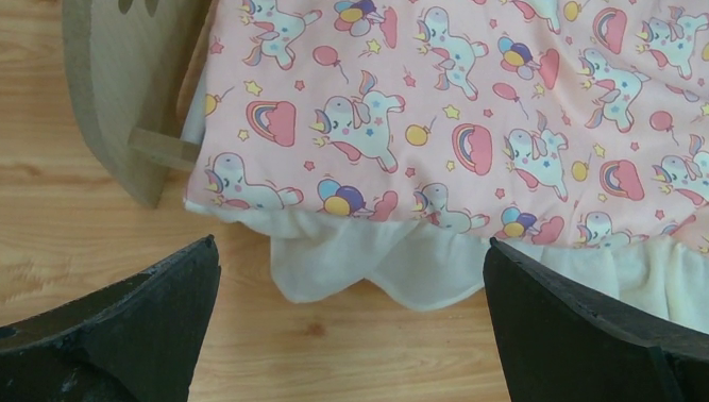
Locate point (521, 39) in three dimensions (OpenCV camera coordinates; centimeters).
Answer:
(11.5, -11.1, 31.3)

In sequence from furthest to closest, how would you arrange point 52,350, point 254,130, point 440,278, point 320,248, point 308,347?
1. point 308,347
2. point 440,278
3. point 320,248
4. point 254,130
5. point 52,350

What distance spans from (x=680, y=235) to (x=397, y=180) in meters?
0.21

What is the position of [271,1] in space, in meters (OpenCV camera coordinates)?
(-0.054, -0.131, 0.298)

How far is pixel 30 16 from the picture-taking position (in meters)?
0.41

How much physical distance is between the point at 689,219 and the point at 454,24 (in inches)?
8.43

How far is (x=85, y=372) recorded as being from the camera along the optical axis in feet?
0.24

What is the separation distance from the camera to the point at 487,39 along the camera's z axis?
0.31m

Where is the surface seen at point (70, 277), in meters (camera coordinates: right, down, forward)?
(-0.227, 0.061, 0.366)

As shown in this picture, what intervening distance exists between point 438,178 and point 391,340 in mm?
194

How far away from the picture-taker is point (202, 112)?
0.30m

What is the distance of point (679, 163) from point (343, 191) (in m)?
0.25

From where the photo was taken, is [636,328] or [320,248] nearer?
[636,328]

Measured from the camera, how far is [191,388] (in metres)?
0.37

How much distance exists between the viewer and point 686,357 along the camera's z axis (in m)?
0.06

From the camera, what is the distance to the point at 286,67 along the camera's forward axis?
0.919 ft

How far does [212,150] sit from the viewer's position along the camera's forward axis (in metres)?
0.26

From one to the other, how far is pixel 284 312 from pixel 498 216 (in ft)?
0.67

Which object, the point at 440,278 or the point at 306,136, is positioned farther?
the point at 440,278

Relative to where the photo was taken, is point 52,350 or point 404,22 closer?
point 52,350

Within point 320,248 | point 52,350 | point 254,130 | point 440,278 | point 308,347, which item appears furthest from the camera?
point 308,347

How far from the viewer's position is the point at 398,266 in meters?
0.33

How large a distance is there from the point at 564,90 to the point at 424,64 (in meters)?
0.10
